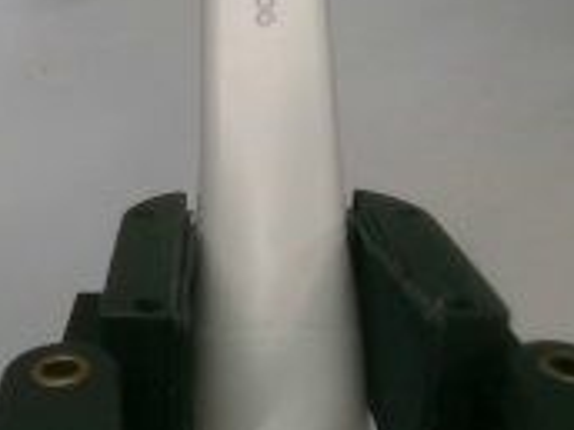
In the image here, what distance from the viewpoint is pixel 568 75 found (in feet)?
0.932

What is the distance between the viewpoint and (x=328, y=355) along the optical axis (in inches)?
3.29

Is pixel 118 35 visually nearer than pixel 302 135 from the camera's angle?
No

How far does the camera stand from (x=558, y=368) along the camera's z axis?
0.224ft

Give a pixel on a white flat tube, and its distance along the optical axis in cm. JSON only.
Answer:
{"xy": [265, 148], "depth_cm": 9.2}

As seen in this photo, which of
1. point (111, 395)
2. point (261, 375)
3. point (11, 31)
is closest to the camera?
point (111, 395)

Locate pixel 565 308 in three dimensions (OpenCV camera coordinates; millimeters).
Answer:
(74, 25, 206)

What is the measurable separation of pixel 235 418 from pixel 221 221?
0.077 ft

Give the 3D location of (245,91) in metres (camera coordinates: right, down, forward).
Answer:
(-0.006, -0.016, 0.094)

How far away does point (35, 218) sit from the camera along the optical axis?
213 millimetres

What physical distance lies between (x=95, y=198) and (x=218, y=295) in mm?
146

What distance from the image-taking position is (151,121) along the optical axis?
0.248 metres

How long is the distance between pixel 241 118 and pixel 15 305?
4.94 inches

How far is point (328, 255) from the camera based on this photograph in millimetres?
88

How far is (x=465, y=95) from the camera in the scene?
10.63 inches

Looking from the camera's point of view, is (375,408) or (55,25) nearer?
(375,408)

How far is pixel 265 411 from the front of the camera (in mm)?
81

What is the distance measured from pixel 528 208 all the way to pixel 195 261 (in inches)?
6.60
